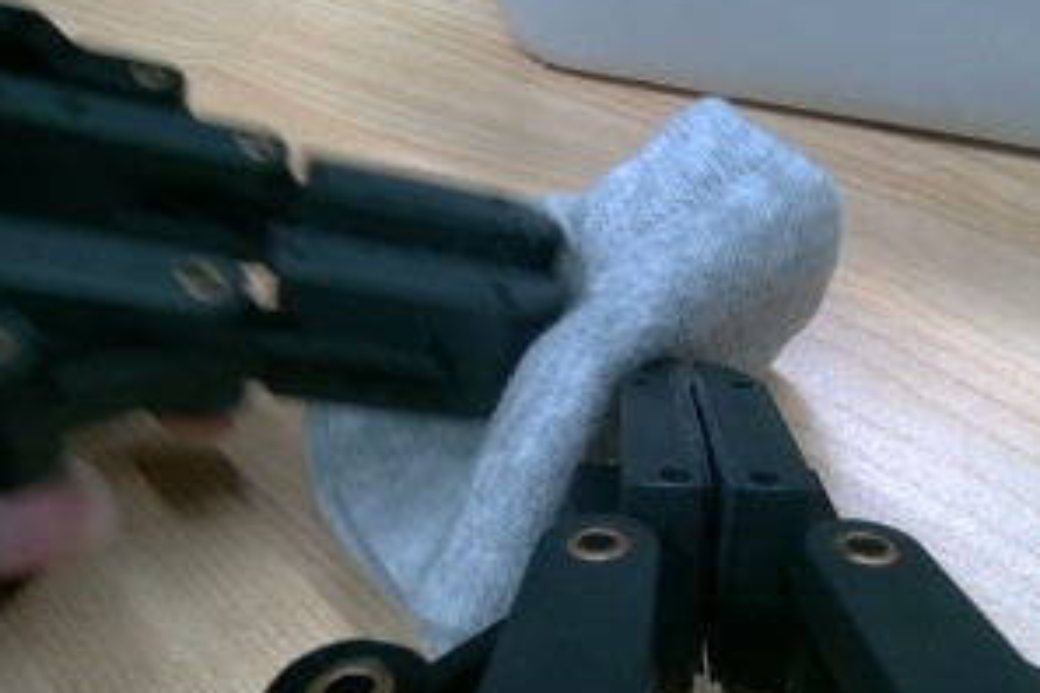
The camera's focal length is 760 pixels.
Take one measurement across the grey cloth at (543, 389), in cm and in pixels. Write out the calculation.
Actual size ≈ 7.8 cm
Edges: (359, 554), (803, 157)
Apparent size = √((803 - 359)² + (554 - 157)²) = 596 px
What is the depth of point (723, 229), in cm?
8.9
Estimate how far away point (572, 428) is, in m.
0.089
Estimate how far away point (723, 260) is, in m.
0.090
